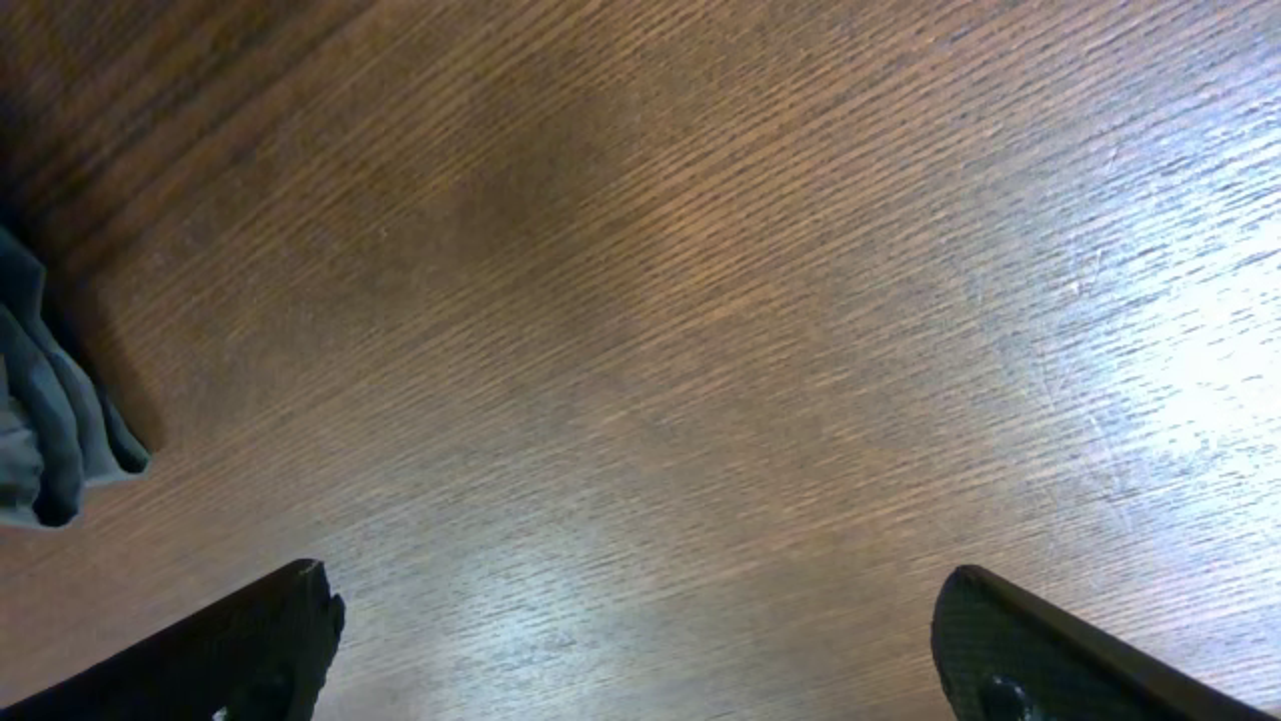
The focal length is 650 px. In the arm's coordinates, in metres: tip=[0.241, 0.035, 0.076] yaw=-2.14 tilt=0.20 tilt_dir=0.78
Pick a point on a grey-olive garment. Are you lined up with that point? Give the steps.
Grey-olive garment: at (61, 417)
Where the gripper would land: (701, 364)
Gap right in the image ≈ -0.215 m
Gap up in the image ≈ -0.035 m
Image right, in the arm's axes = (cos(yaw), sin(yaw)) = (cos(-2.14), sin(-2.14)) = (-0.539, -0.842)
Image up, in the arm's axes = (-sin(yaw), cos(yaw)) = (0.842, -0.539)
Move = gap right × image right + gap up × image up = -0.215 × (-0.539, -0.842) + (-0.035) × (0.842, -0.539) = (0.086, 0.200) m
New position = tip + move = (0.241, 0.035) + (0.086, 0.200) = (0.327, 0.235) m
Distance to move = √(0.086² + 0.200²) = 0.218 m
Lined up (within 0.02 m)? 0.218 ≥ 0.02, so no
